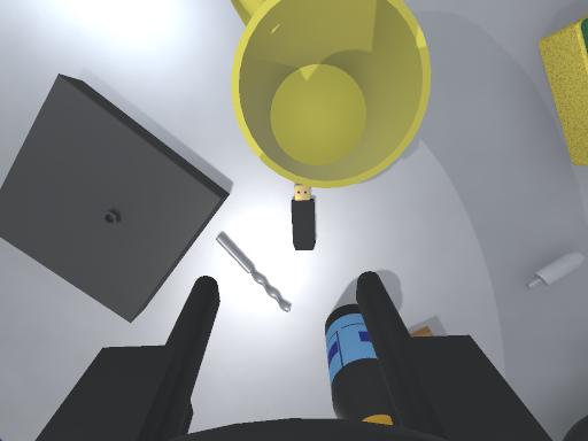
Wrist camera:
the bottle at 354,369 in-plane TCP correction = Right by 1.6 inches; down by 3.4 inches.
the box at 94,179 separation from fingertips = 7.0 inches.
the drill bit at 249,270 L/R of the fingertips = Left.
left or right from the gripper to the nut at 108,219 = Left.
hand lateral shift for the plug at 556,269 = Right by 8.3 inches.
the mug at 329,86 from fingertips, gripper axes = Right by 1.2 inches; up by 3.1 inches; forward by 5.0 inches.
the plug at 303,218 lateral offset from jaws = Right by 0.5 inches.
the spot at pixel 578,66 offset left or right of the fingertips = Right by 7.1 inches.
